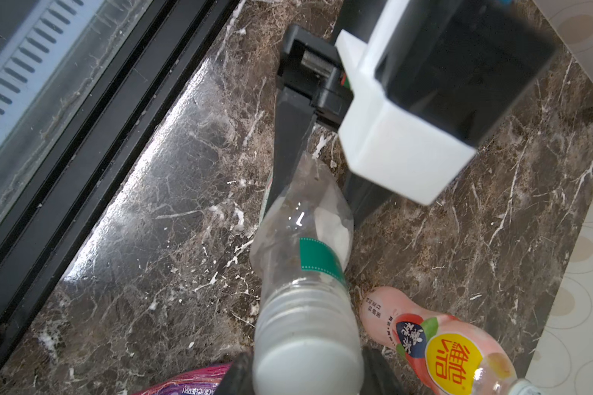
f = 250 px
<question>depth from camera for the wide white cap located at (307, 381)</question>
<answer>approximately 8.4 cm</answer>
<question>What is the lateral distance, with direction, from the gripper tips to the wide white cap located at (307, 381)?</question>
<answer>left: 0.1 cm</answer>
